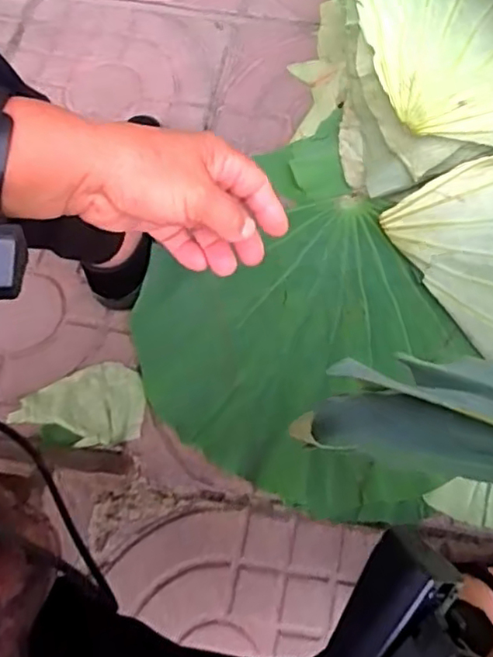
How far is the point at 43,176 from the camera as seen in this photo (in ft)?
1.02

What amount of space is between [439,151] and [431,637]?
51.9 cm

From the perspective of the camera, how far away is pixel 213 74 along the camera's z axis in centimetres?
81.6

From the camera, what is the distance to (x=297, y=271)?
74.1cm

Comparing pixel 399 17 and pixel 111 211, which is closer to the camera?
pixel 111 211

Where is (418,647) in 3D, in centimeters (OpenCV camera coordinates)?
(6.2, 10.7, 23.8)

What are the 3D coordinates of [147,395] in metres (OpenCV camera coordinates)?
(-0.104, 0.064, 0.751)

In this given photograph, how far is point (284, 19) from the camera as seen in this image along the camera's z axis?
823 millimetres

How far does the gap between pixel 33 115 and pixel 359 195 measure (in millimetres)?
482

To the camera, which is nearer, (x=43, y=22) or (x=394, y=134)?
(x=394, y=134)

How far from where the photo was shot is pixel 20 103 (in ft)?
1.00

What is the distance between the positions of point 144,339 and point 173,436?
0.12 meters

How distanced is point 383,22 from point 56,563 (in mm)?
541

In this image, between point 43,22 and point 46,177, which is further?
point 43,22

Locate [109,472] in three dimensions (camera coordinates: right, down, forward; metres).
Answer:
(-0.133, 0.135, 0.716)

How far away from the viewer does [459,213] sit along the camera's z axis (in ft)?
2.14

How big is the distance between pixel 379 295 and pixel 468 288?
0.335ft

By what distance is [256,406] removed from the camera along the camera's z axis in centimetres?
72.7

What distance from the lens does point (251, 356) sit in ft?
2.43

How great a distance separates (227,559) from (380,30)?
566 millimetres

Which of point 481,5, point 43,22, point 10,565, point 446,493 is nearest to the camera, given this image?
point 10,565

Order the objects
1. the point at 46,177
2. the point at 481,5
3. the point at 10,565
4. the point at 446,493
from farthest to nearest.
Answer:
the point at 446,493 → the point at 481,5 → the point at 10,565 → the point at 46,177

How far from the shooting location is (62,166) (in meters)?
0.31
